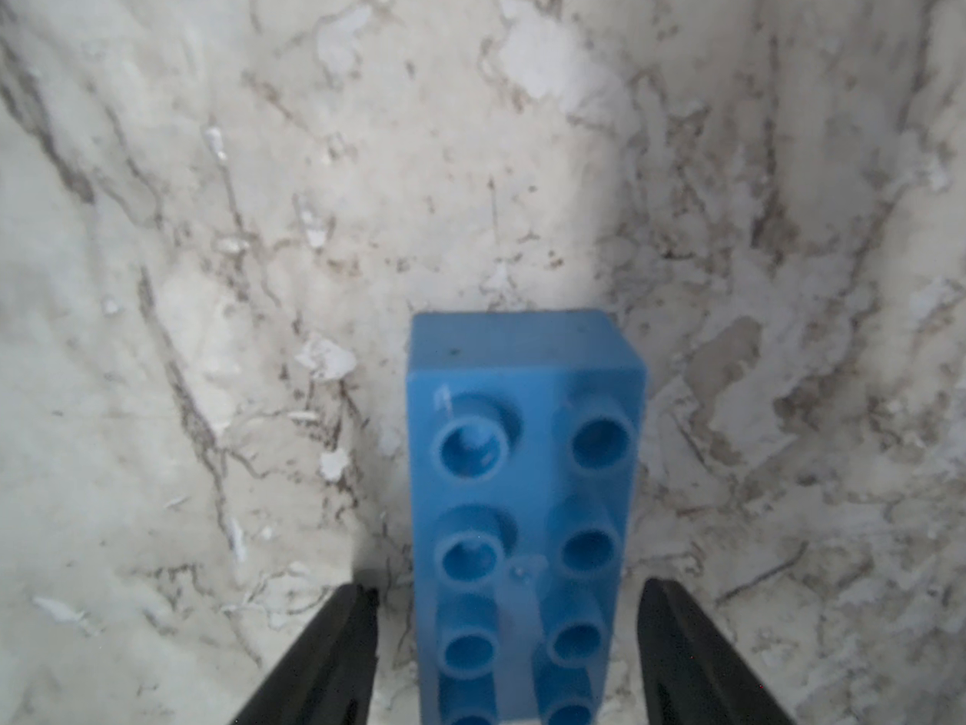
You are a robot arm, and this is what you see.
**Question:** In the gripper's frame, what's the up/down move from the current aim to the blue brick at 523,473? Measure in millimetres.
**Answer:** Estimate: 39 mm up.

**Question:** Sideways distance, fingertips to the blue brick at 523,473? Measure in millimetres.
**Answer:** Should be 3 mm to the right.

